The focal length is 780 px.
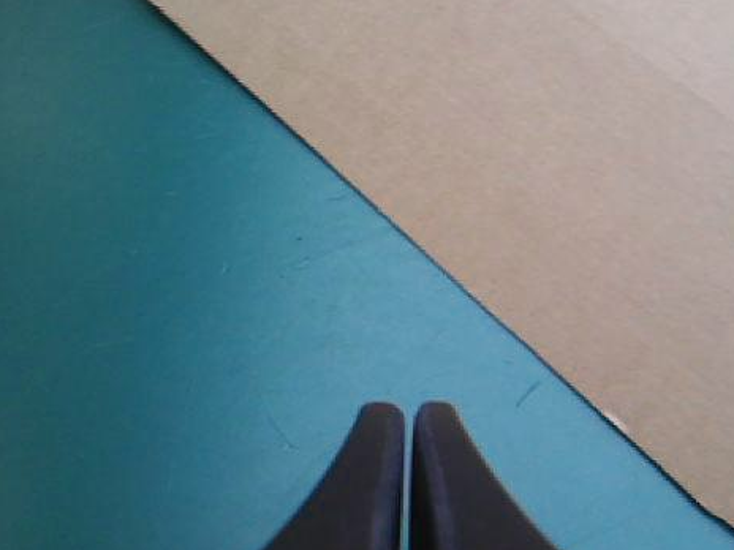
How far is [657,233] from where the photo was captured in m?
0.261

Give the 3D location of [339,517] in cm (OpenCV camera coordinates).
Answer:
(-0.3, 2.6, 8.6)

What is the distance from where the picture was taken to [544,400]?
0.771 feet

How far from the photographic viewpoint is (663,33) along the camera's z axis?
0.296 meters

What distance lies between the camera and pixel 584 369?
0.791 feet

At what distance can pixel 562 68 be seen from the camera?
0.952 ft

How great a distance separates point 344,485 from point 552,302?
0.171 metres

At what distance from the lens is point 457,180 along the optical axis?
26.8 cm

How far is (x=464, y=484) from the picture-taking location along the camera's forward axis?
93mm

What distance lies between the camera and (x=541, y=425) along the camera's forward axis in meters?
0.232

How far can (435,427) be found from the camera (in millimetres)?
108

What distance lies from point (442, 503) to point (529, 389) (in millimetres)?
152

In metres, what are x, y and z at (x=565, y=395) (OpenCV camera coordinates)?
(0.060, 0.037, 0.237)

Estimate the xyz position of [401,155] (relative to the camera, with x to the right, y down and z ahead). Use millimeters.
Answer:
(12, -42, 273)

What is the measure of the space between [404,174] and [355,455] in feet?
0.591
